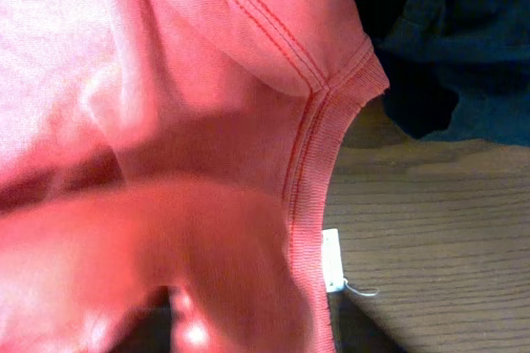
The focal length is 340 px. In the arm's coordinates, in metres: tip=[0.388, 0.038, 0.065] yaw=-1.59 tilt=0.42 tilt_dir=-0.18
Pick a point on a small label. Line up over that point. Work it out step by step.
Small label: at (332, 262)
Spot straight below the gripper: (243, 262)
Error right in the image ≈ 0.046 m
Error up in the image ≈ -0.004 m
Image right, in the arm's axes = (cos(yaw), sin(yaw)) = (cos(-1.59), sin(-1.59)) = (-0.019, -1.000)
Image up, in the arm's axes = (-sin(yaw), cos(yaw)) = (1.000, -0.019)
Move = error right × image right + error up × image up = 0.046 × (-0.019, -1.000) + (-0.004) × (1.000, -0.019) = (-0.005, -0.046) m
Goal = tip + move = (0.388, 0.038) + (-0.005, -0.046) = (0.383, -0.008) m
Distance to move = √((-0.005)² + (-0.046)²) = 0.046 m
Lined up already (within 0.02 m)? 0.046 ≥ 0.02, so no
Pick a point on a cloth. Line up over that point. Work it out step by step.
Cloth: at (91, 95)
Spot straight below the gripper: (243, 262)
Error right in the image ≈ -0.071 m
Error up in the image ≈ 0.077 m
Image right, in the arm's axes = (cos(yaw), sin(yaw)) = (cos(-1.59), sin(-1.59)) = (-0.019, -1.000)
Image up, in the arm's axes = (-sin(yaw), cos(yaw)) = (1.000, -0.019)
Move = error right × image right + error up × image up = -0.071 × (-0.019, -1.000) + 0.077 × (1.000, -0.019) = (0.078, 0.070) m
Goal = tip + move = (0.388, 0.038) + (0.078, 0.070) = (0.466, 0.108) m
Distance to move = √(0.078² + 0.070²) = 0.105 m
Lined up already (within 0.02 m)? 0.105 ≥ 0.02, so no
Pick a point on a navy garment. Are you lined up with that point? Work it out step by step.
Navy garment: at (485, 59)
Spot straight below the gripper: (243, 262)
Error right in the image ≈ 0.101 m
Error up in the image ≈ 0.089 m
Image right, in the arm's axes = (cos(yaw), sin(yaw)) = (cos(-1.59), sin(-1.59)) = (-0.019, -1.000)
Image up, in the arm's axes = (-sin(yaw), cos(yaw)) = (1.000, -0.019)
Move = error right × image right + error up × image up = 0.101 × (-0.019, -1.000) + 0.089 × (1.000, -0.019) = (0.087, -0.103) m
Goal = tip + move = (0.388, 0.038) + (0.087, -0.103) = (0.475, -0.065) m
Distance to move = √(0.087² + (-0.103)²) = 0.135 m
Lined up (within 0.02 m)? 0.135 ≥ 0.02, so no
